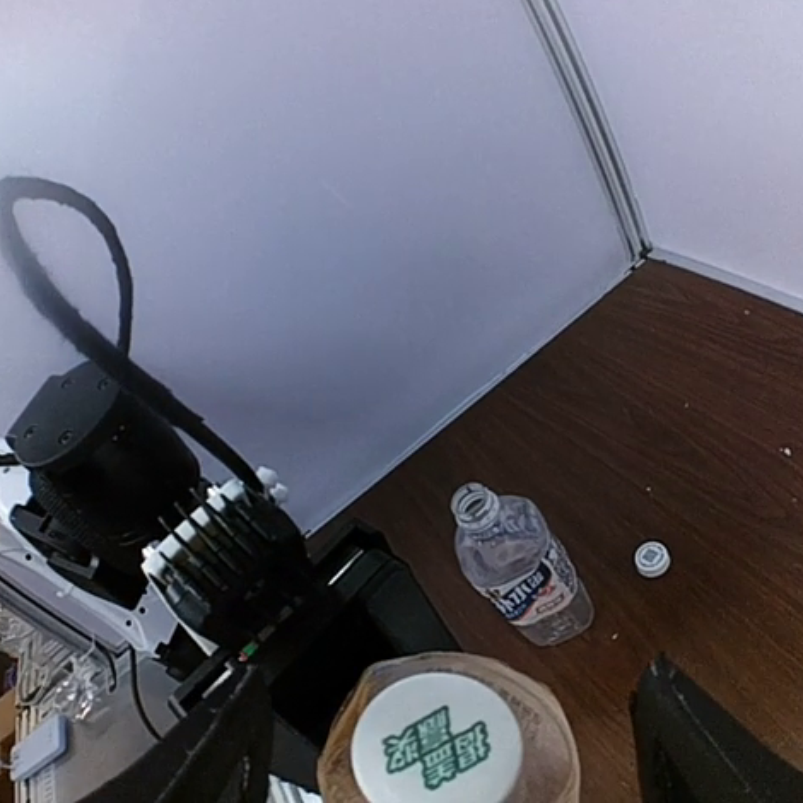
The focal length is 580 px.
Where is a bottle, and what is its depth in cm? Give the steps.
Pixel: (513, 559)
Opposite edges: (475, 589), (554, 537)
Apparent span = sqrt((554 - 475)^2 + (589 - 537)^2) = 95 px
True span: about 6.6 cm
Distance = focal length * true span / apparent span = 580 * 6.6 / 95 = 40.3 cm
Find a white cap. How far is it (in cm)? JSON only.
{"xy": [438, 738], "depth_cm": 8.1}
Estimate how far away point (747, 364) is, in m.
0.574
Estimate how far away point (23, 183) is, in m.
0.449
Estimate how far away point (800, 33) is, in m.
0.379
